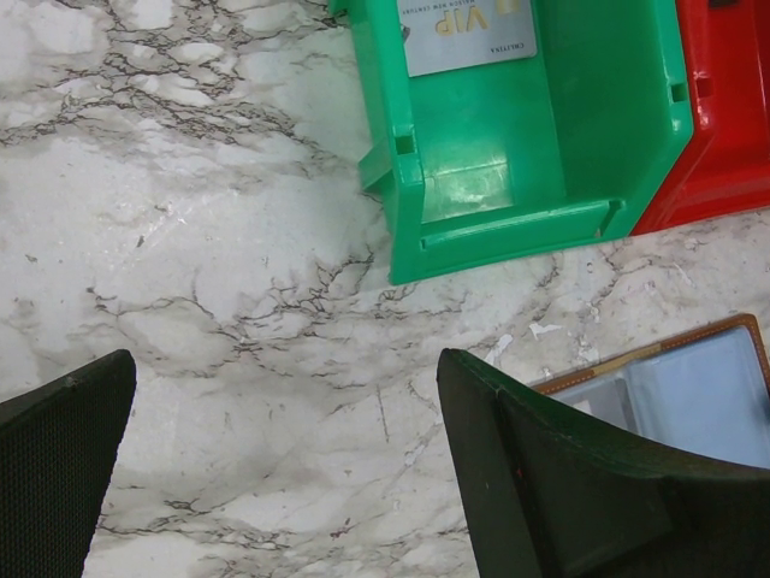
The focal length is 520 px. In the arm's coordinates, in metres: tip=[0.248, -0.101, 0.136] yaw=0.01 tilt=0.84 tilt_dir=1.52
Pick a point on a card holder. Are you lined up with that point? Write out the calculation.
Card holder: pixel (691, 391)
Where the gripper would land if lowered straight down: (279, 322)
Error right in the picture: about 0.226 m
Error up in the picture: about -0.040 m
Picture right, in the arm's axes = (cos(yaw), sin(yaw)) = (cos(0.01), sin(0.01)) = (1.000, 0.010)
Picture up, in the arm's axes = (-sin(yaw), cos(yaw)) = (-0.010, 1.000)
Move = error right * picture right + error up * picture up = 0.226 * (1.000, 0.010) + (-0.040) * (-0.010, 1.000) = (0.226, -0.038) m
Goal = tip + move = (0.248, -0.101) + (0.226, -0.038) = (0.474, -0.139) m
Distance to move = sqrt(0.226^2 + (-0.038)^2) = 0.229 m
Lined up (within 0.02 m)? 0.229 >= 0.02, so no
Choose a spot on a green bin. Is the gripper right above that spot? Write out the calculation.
Green bin: pixel (531, 141)
Where the gripper would land if lowered straight down: (279, 322)
Error right in the picture: about 0.134 m
Error up in the picture: about 0.096 m
Picture right, in the arm's axes = (cos(yaw), sin(yaw)) = (cos(0.01), sin(0.01)) = (1.000, 0.010)
Picture up, in the arm's axes = (-sin(yaw), cos(yaw)) = (-0.010, 1.000)
Move = error right * picture right + error up * picture up = 0.134 * (1.000, 0.010) + 0.096 * (-0.010, 1.000) = (0.133, 0.097) m
Goal = tip + move = (0.248, -0.101) + (0.133, 0.097) = (0.381, -0.004) m
Distance to move = sqrt(0.133^2 + 0.097^2) = 0.165 m
Lined up (within 0.02 m)? 0.165 >= 0.02, so no
